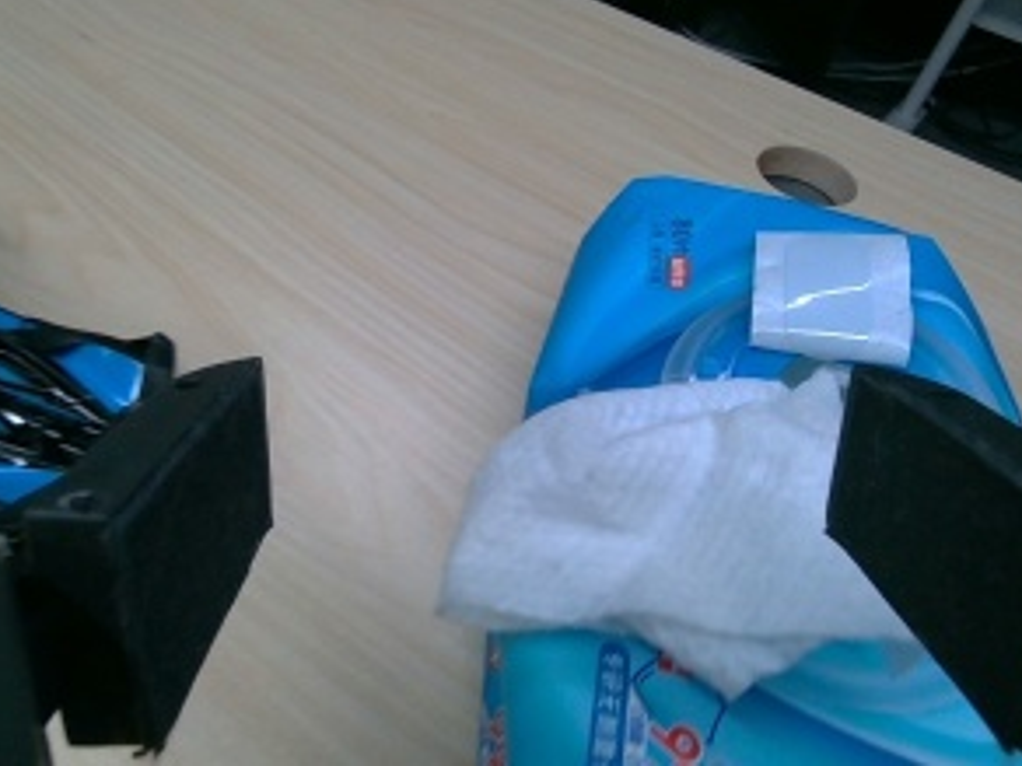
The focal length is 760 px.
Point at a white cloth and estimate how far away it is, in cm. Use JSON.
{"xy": [642, 529], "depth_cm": 14.4}
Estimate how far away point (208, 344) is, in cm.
25.9
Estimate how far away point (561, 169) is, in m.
0.351
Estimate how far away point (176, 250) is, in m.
0.289
